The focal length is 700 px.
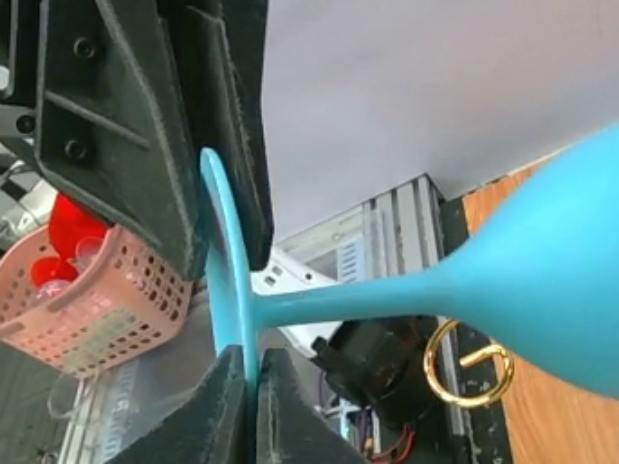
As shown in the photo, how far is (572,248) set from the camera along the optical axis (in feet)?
0.499

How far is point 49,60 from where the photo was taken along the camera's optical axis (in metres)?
0.199

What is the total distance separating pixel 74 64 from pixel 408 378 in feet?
1.531

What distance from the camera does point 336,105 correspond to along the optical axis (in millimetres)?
809

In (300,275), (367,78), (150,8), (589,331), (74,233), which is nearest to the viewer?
(589,331)

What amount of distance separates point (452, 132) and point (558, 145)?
0.410 feet

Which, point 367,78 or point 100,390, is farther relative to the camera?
point 100,390

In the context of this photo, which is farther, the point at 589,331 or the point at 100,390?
the point at 100,390

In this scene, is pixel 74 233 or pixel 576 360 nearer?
pixel 576 360

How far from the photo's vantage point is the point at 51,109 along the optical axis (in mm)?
204

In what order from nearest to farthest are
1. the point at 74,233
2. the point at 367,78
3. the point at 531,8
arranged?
the point at 531,8 < the point at 367,78 < the point at 74,233

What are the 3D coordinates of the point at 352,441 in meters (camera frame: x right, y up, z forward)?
(0.042, -0.205, 0.679)

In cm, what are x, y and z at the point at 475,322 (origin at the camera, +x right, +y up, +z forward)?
(3.8, -2.1, 16.3)

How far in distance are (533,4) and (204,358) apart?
0.557 meters

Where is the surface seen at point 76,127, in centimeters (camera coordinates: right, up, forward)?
(-6.9, 3.1, 20.8)

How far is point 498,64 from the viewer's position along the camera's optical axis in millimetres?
764

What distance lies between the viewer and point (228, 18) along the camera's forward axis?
0.189 metres

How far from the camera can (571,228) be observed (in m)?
0.154

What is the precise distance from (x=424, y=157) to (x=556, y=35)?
0.198 m

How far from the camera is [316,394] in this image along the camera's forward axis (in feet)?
2.452

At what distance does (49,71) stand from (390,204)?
699 millimetres

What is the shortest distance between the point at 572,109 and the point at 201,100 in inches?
27.56

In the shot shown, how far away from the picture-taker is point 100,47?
0.200 metres
